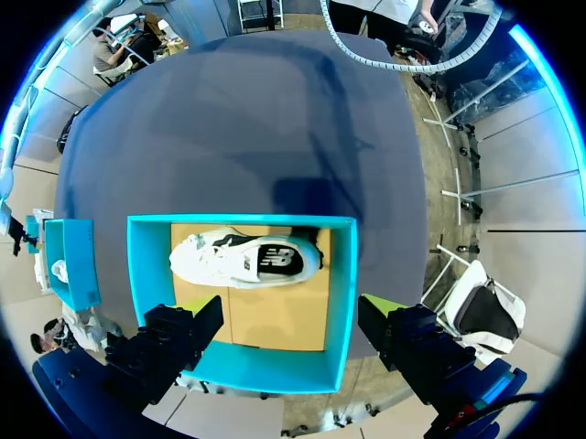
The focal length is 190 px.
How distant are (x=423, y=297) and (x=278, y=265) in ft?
3.986

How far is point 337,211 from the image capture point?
1.256ft

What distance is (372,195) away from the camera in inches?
15.04

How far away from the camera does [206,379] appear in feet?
0.800

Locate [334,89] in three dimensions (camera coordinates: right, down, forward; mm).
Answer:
(108, -338, 391)

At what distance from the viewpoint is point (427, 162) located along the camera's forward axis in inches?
45.09

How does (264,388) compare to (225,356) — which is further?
(225,356)

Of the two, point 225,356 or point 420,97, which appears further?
point 420,97

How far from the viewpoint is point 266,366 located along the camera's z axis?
311mm

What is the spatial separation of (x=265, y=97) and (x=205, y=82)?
0.203 m

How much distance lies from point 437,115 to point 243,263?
6.284 feet

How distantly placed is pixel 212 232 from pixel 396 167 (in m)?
0.415

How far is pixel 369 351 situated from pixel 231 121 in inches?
25.45

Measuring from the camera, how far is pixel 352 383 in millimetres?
1110

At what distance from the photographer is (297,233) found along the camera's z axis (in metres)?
0.381

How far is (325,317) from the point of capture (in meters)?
0.373

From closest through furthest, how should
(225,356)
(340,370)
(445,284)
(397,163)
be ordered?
(340,370)
(225,356)
(397,163)
(445,284)

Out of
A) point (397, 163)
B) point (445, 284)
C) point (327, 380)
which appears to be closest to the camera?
point (327, 380)

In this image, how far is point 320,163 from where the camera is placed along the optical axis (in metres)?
0.386

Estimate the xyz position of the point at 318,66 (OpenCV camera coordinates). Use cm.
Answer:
(7.3, -42.9, 39.4)

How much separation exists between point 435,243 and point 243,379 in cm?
144.0

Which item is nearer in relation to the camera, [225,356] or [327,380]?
[327,380]

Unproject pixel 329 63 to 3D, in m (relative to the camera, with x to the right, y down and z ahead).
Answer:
(0.105, -0.447, 0.394)
